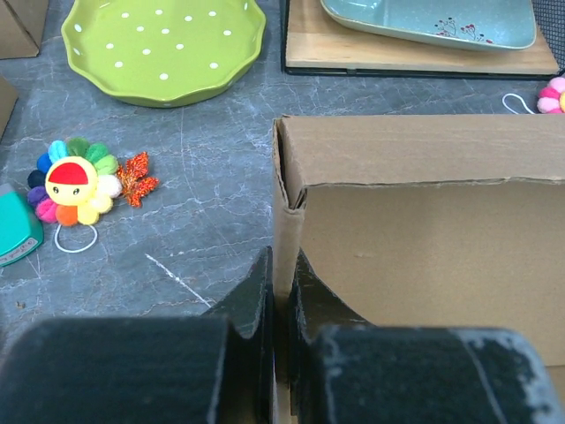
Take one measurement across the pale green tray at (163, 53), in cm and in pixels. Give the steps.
Physical size ≈ 17.5 cm
Edges: (67, 53), (259, 53)
Apparent size = 259 − 67 = 192 px
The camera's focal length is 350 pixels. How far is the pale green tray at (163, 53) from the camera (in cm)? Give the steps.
Depth = focal length × physical size / apparent size = 350 × 17.5 / 192 = 31.9 cm
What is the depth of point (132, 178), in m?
0.278
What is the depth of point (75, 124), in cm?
30.9
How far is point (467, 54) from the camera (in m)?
0.354
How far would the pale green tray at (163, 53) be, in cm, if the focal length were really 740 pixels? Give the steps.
Depth = focal length × physical size / apparent size = 740 × 17.5 / 192 = 67.4 cm
